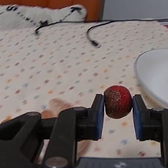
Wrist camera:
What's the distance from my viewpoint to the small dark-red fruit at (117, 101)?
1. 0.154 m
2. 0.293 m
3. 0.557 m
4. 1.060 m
1

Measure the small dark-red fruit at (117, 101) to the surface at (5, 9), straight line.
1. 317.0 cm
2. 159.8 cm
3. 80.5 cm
3

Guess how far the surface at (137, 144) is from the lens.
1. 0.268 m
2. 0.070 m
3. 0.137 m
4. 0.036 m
1

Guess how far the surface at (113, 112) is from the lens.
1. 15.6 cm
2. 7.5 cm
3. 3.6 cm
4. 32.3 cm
1

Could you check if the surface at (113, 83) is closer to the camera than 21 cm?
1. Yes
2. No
2

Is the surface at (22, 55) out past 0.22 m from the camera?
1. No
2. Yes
2

